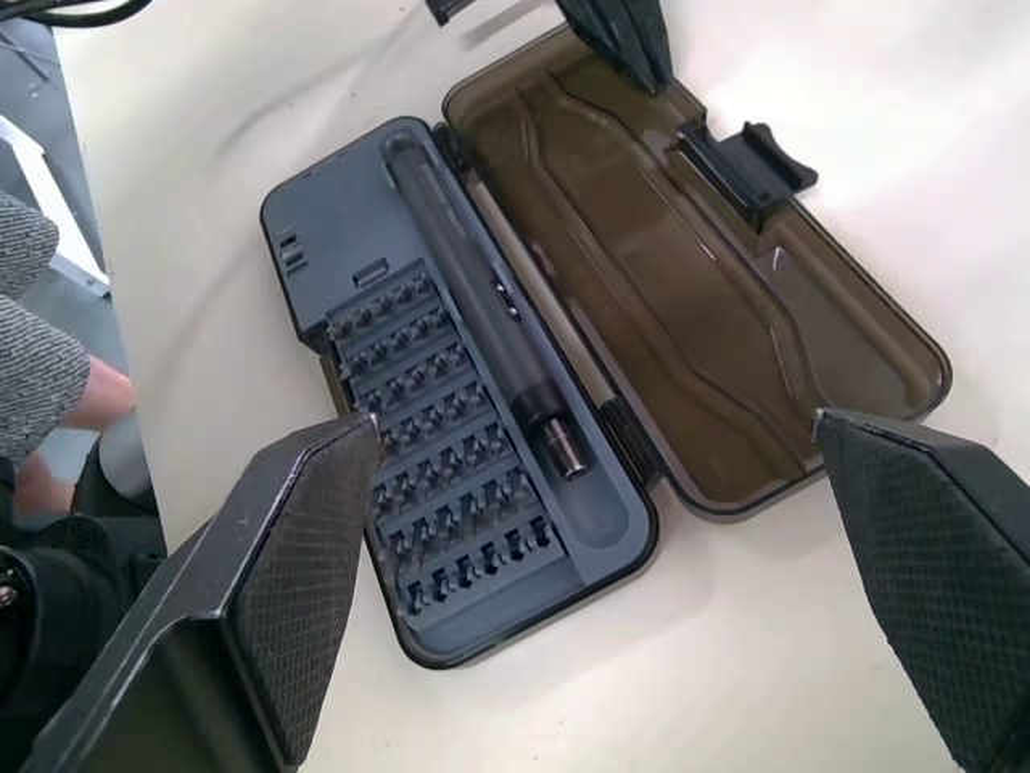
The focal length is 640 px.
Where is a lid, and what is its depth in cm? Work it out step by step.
Pixel: (728, 318)
Opposite edges: (576, 321), (813, 174)
Apparent span = sqrt((813 - 576)^2 + (321 - 174)^2) = 279 px
Physical span ≈ 9.4 cm
Depth = focal length * physical span / apparent span = 640 * 9.4 / 279 = 21.6 cm
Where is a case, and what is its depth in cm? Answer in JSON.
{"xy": [692, 313], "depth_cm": 20.4}
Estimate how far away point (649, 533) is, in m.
0.17
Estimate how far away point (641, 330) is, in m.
0.20
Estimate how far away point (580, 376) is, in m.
0.20
